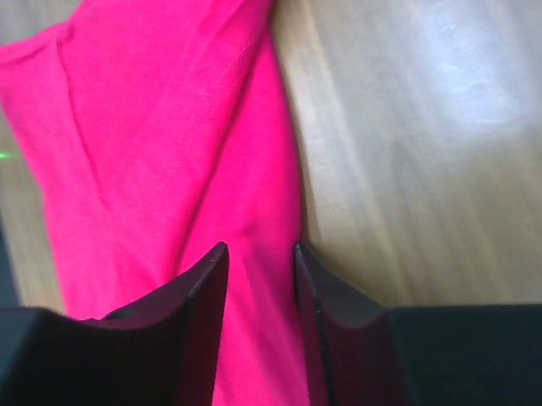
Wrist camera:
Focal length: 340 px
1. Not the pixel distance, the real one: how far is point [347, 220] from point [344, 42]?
The estimated distance from point [344, 42] to point [347, 220] is 7.0 cm.
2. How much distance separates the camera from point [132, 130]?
Relative to the camera, point [132, 130] sits at a depth of 20.1 cm.
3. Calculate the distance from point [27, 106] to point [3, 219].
The Euclidean distance from point [27, 106] to point [3, 219] measures 14.9 cm.
